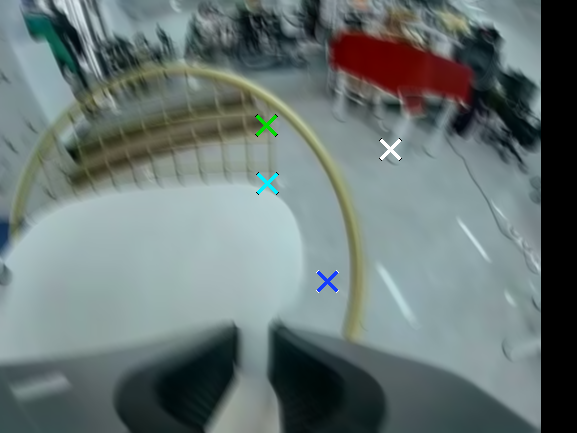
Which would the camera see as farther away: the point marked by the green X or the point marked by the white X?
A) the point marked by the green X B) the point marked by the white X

A

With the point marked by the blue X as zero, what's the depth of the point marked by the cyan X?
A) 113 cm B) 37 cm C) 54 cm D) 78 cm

B

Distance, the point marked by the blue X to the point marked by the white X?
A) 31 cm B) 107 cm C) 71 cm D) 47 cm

B

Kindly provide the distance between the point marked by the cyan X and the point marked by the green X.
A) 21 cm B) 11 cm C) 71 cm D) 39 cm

C

